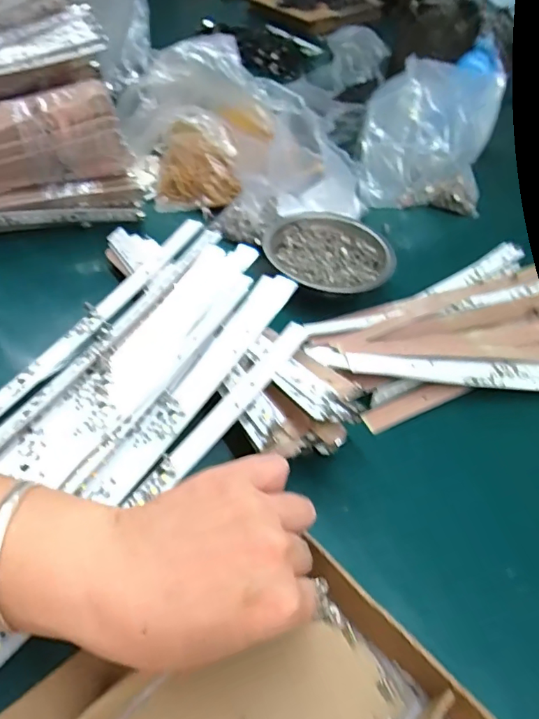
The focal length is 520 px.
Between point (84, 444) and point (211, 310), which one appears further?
point (211, 310)

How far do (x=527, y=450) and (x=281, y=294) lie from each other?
0.228 m

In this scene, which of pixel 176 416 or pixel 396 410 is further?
pixel 396 410

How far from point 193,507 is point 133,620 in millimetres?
51

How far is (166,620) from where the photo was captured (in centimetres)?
21.3

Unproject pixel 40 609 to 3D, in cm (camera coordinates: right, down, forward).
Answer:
(-9.4, 10.3, 21.3)

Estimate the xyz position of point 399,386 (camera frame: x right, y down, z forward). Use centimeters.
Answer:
(10.6, 2.2, 42.5)

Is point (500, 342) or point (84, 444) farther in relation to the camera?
point (500, 342)

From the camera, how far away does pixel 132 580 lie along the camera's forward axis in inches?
8.54

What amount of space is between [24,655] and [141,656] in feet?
0.331

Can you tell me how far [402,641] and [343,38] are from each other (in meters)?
0.885

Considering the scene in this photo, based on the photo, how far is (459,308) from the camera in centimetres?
47.6

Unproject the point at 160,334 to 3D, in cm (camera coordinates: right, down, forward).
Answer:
(-8.2, -1.9, 39.1)

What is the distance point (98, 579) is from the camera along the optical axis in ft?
0.709

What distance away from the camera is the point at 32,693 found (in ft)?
0.858

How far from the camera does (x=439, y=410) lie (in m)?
0.423

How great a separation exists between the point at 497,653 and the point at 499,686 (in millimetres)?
18

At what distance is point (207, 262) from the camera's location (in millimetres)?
436

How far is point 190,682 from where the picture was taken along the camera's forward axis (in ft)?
0.897

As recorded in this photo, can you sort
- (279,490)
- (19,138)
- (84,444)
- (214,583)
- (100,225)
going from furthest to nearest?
(100,225) > (19,138) > (84,444) > (279,490) > (214,583)

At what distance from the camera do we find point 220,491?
0.798ft

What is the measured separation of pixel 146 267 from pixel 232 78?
281 mm

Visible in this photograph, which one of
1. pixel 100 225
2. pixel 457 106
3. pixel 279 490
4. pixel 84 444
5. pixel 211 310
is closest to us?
pixel 279 490
